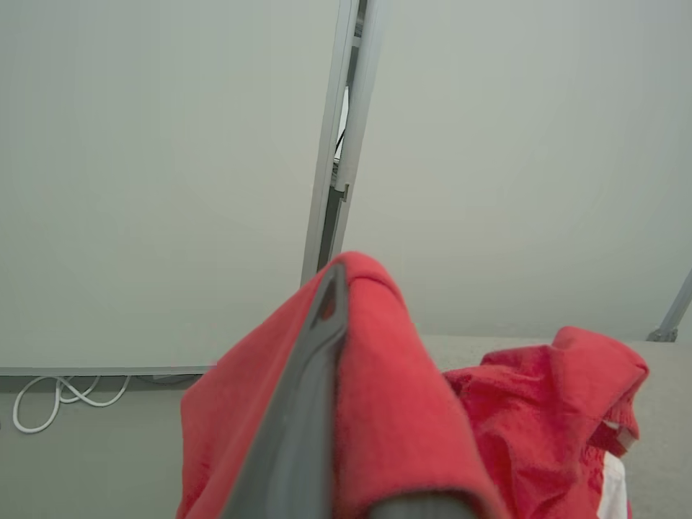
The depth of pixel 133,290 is 25.9 inches.
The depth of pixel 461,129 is 26.5 inches.
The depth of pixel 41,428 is 25.3 inches.
